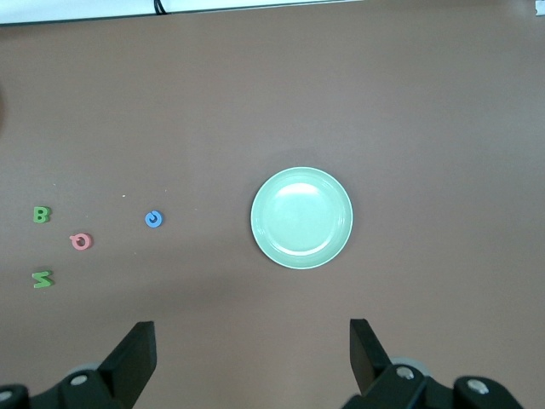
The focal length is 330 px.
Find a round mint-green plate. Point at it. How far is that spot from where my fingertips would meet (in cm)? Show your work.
Where the fingertips would meet: at (252, 325), depth ~ 16.4 cm
Round mint-green plate: at (301, 216), depth ~ 65.7 cm
Forward = object depth - fingertip depth = 65.7 - 16.4 = 49.3 cm
Right of the fingertips ~ 6.5 cm
Down from the fingertips ~ -3.8 cm
Distance = sqrt(forward**2 + right**2 + down**2) = sqrt(49.3**2 + 6.5**2 + (-3.8)**2) = 49.9 cm
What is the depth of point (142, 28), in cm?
62.9
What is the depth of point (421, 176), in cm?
66.7
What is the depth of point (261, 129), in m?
0.649
